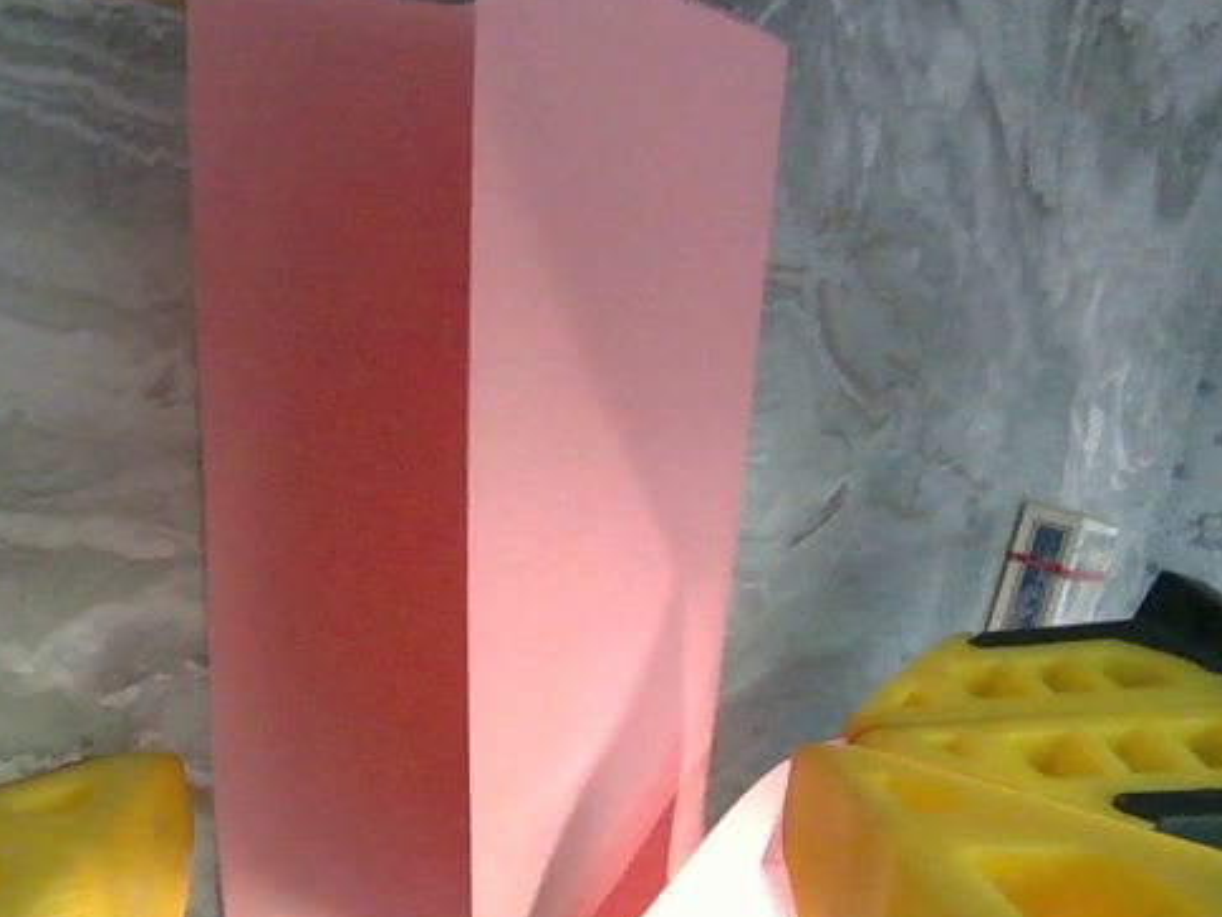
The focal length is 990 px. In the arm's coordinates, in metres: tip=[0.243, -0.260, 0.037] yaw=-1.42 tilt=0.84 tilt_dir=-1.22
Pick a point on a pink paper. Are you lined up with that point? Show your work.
Pink paper: pixel (392, 385)
Going straight down, the gripper lands at: (426, 769)
Gap right in the image ≈ -0.003 m
Gap up in the image ≈ 0.040 m
Image right, in the arm's axes = (cos(yaw), sin(yaw)) = (cos(-1.42), sin(-1.42)) = (0.150, -0.989)
Image up, in the arm's axes = (-sin(yaw), cos(yaw)) = (0.989, 0.150)
Move = gap right × image right + gap up × image up = -0.003 × (0.150, -0.989) + 0.040 × (0.989, 0.150) = (0.039, 0.009) m
Target = tip + move = (0.243, -0.260) + (0.039, 0.009) = (0.282, -0.251) m
Distance to move = √(0.039² + 0.009²) = 0.040 m
Lined up (within 0.02 m)? 0.040 ≥ 0.02, so no
